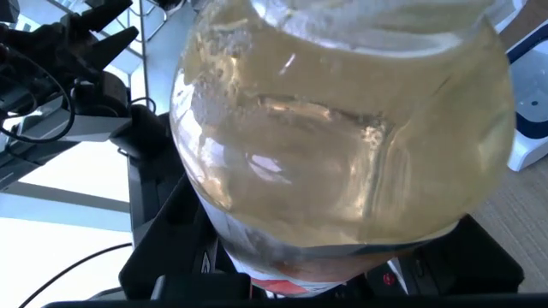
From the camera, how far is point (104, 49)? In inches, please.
13.2 inches.
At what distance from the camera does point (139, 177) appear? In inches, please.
20.0 inches.
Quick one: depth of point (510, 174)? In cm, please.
30.5 centimetres.
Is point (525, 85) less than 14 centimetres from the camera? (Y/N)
N.
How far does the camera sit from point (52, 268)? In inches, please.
56.6 inches.
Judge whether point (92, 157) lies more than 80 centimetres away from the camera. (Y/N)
Y.
